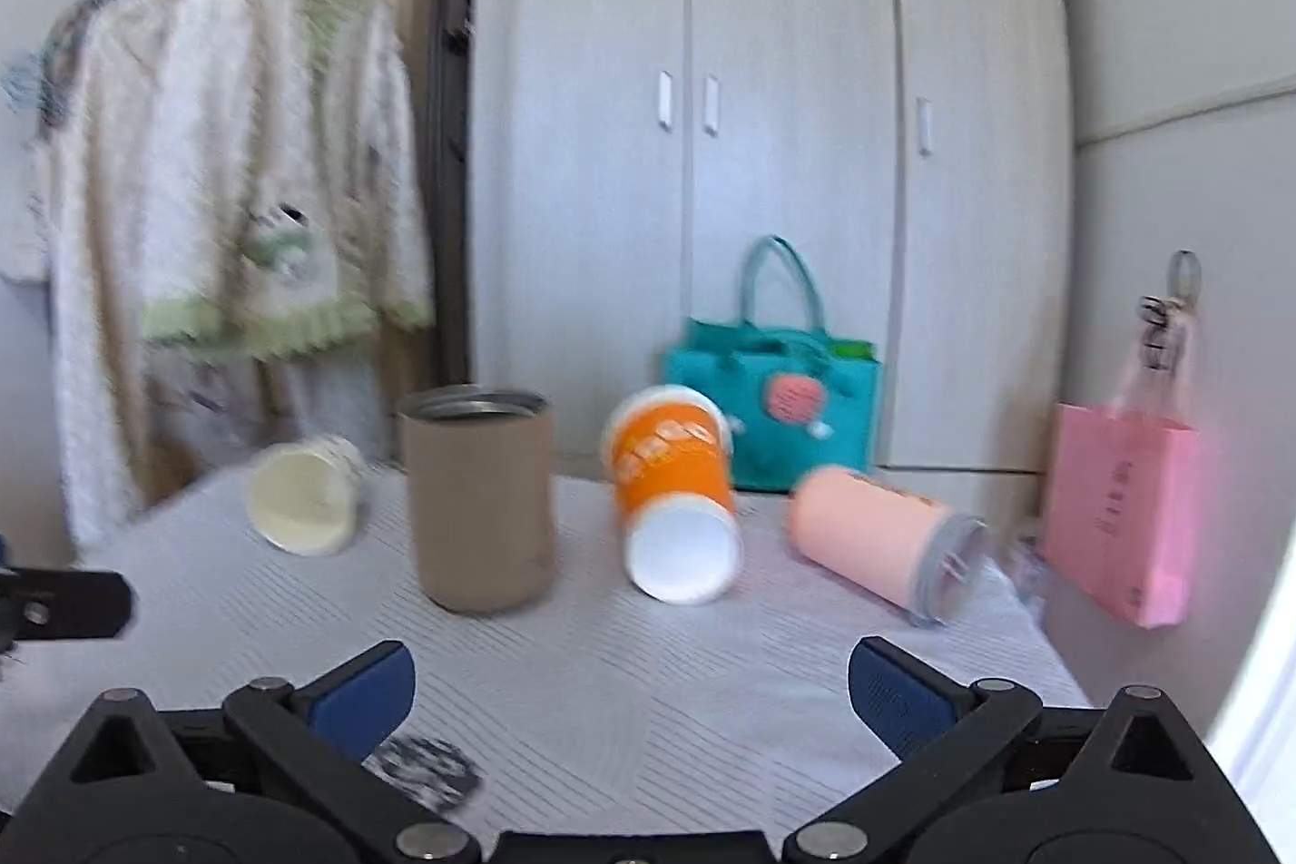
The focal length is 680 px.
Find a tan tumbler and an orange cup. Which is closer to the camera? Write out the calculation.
Tan tumbler: at (477, 447), depth ≈ 29.9 cm
Orange cup: at (669, 444), depth ≈ 38.5 cm
Comparison: 29.9 < 38.5
Closer to the camera: tan tumbler
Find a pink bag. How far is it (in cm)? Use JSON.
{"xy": [1123, 505], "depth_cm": 76.1}
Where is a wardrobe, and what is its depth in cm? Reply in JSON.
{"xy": [720, 54], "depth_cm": 90.9}
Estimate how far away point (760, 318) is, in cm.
104.7
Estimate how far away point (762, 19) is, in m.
0.881
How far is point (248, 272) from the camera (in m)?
0.723
